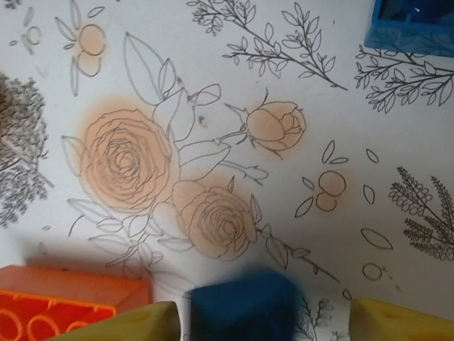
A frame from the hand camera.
1. Measuring how far the blue lego seen at [243, 317] is from the red-orange lego seen at [45, 303], with the tape's end hooked on the blue lego seen at [243, 317], which way does the tape run across the photo: left or right? Format: JSON
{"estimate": "left"}
2. Which direction, right or left as seen by the camera, moves the red-orange lego seen at [45, 303] horizontally farther from the blue lego seen at [243, 317]? Format: JSON
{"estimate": "left"}
